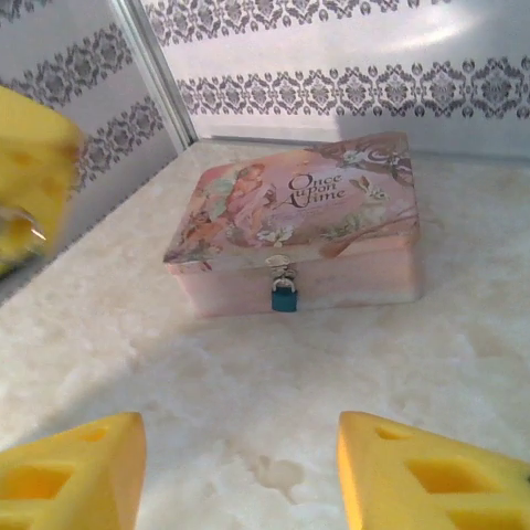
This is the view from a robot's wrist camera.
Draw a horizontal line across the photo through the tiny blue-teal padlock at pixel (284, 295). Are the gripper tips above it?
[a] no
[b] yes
a
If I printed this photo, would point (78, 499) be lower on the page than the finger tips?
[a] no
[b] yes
b
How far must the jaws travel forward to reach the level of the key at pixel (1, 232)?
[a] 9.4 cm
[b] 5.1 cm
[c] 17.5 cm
b
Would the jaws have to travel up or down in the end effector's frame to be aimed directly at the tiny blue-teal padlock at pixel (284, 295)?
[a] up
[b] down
b
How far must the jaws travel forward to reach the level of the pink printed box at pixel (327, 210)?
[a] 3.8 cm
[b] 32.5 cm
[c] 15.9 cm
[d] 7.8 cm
b
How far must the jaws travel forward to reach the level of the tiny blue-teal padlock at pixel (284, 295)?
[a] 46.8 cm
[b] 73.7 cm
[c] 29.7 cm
c
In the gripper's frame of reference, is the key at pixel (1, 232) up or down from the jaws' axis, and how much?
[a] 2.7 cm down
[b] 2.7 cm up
b
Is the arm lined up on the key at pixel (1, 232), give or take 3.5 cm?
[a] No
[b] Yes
a
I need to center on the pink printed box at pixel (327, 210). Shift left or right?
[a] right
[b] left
a
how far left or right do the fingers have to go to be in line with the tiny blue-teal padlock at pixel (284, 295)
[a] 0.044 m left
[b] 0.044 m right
b
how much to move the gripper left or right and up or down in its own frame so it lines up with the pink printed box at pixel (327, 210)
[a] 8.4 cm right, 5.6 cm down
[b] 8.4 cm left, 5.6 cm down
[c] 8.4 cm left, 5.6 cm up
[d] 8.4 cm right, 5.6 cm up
a
